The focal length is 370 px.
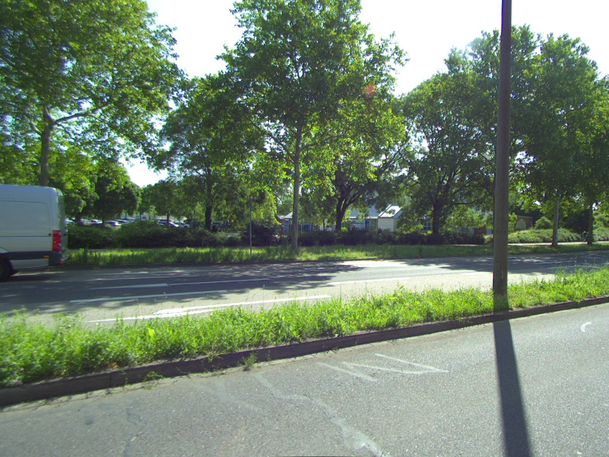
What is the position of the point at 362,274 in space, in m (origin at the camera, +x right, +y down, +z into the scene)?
(2.12, 1.58, 13.43)

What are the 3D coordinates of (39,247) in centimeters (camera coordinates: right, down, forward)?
(-742, 51, 1087)

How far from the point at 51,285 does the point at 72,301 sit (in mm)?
2758

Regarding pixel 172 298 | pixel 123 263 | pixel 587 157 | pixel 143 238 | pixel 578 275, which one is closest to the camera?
pixel 172 298

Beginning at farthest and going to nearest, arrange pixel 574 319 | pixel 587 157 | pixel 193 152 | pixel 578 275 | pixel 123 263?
pixel 587 157 > pixel 193 152 > pixel 123 263 > pixel 578 275 > pixel 574 319

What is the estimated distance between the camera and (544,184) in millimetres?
34819

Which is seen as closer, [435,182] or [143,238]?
[143,238]

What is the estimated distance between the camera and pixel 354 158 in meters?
22.8

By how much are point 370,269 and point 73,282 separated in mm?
9987

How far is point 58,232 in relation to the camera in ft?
36.4

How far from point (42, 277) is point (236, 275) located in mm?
5446

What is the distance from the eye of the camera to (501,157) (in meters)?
7.82

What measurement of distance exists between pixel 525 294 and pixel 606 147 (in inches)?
1396

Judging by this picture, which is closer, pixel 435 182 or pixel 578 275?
pixel 578 275

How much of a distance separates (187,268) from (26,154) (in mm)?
9637

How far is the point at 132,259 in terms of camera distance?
1568 cm

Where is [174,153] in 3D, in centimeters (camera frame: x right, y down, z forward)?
(-911, -507, 2685)

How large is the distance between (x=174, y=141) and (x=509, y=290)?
24.5 metres

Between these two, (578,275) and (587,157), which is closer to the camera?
(578,275)

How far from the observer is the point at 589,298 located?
8428 mm

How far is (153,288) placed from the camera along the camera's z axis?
9912 mm

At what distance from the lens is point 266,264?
56.6 ft

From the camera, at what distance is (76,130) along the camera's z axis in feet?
59.0
